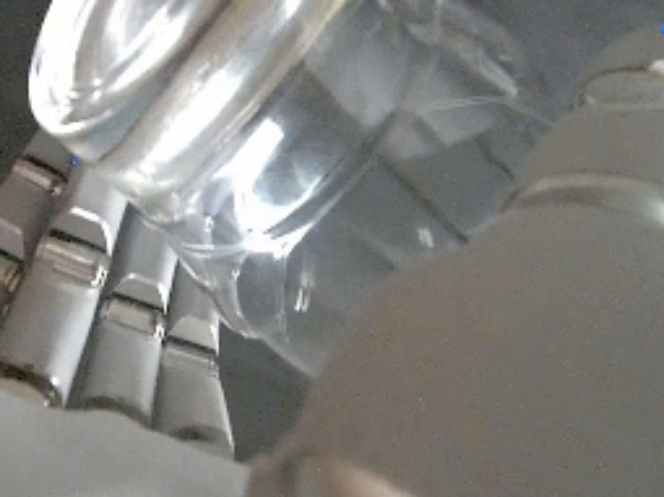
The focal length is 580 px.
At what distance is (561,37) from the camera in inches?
29.62

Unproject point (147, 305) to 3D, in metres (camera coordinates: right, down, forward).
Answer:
(-0.039, 0.011, 0.116)

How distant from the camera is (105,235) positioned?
0.384ft

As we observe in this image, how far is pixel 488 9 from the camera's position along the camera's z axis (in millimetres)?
684

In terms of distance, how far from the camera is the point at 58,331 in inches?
3.71

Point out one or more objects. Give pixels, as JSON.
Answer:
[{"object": "cup", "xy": [259, 48]}]

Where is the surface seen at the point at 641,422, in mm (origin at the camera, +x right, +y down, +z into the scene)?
(25, 14, 58)

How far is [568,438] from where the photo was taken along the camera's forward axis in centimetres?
5.6

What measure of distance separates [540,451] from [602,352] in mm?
11

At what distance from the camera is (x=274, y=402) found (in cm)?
68.6

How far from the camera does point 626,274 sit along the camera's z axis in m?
0.066

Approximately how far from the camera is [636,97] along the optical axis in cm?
10.2
